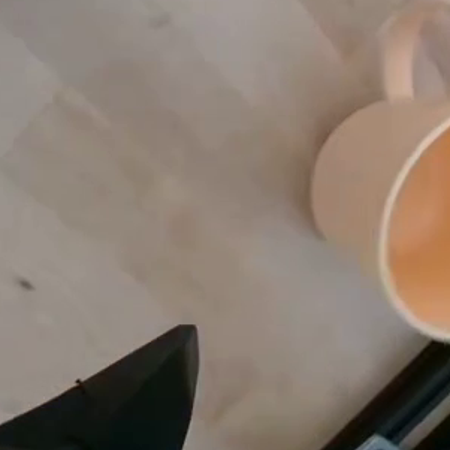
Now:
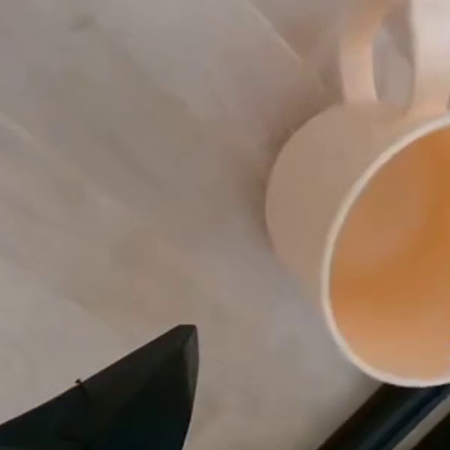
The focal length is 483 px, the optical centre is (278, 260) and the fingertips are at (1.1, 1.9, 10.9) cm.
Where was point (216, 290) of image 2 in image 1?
[258, 271]
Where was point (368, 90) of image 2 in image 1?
[406, 89]
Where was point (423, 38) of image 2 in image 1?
out of view
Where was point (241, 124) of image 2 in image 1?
[290, 117]
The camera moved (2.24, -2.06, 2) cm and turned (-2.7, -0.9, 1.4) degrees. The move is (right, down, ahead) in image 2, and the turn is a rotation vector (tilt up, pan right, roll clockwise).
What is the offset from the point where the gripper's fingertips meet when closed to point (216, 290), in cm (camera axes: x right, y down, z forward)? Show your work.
Same point in image 1: (258, 271)
Lens distortion: small
With the camera's turn undone = (258, 271) rotated by (2.7, 0.9, -1.4) degrees = (266, 249)
Parallax in x = 266 - 216 = 50 px
Pixels from centre = 266 - 278 = -12 px
Depth = (focal length · move right - pixels from centre · move ahead) / parallax = (483 · 2.24 - (-12) · 2) / 50 = (1081.92 - (-24)) / 50 = 1105.92 / 50 = 22.1 cm
Right of the camera = (x - centre x) · depth / focal length = (216 - 278) · 22.1 / 483 = -2.8 cm
Down from the camera = (y - centre y) · depth / focal length = (290 - 260) · 22.1 / 483 = 1.4 cm
From the fingertips = (right, down, depth) - fingertips = (-2.8, 1.4, 22.1) - (1.1, 1.9, 10.9) = (-3.9, -0.5, 11.2) cm
Between the fingers? no
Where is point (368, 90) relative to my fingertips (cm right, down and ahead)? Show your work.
Same point in image 1: (406, 89)
Lens distortion: small
With the camera's turn undone = (406, 89) rotated by (2.7, 0.9, -1.4) degrees = (412, 59)
Parallax in x = 412 - 368 = 44 px
Pixels from centre = 412 - 278 = 134 px
Depth = (focal length · move right - pixels from centre · move ahead) / parallax = (483 · 2.24 - 134 · 2) / 44 = (1081.92 - 268) / 44 = 813.92 / 44 = 18.5 cm
Right of the camera = (x - centre x) · depth / focal length = (368 - 278) · 18.5 / 483 = 3.4 cm
Down from the camera = (y - centre y) · depth / focal length = (90 - 260) · 18.5 / 483 = -6.5 cm
From the fingertips = (right, down, depth) - fingertips = (3.4, -6.5, 18.5) - (1.1, 1.9, 10.9) = (2.3, -8.4, 7.6) cm
Between the fingers? no
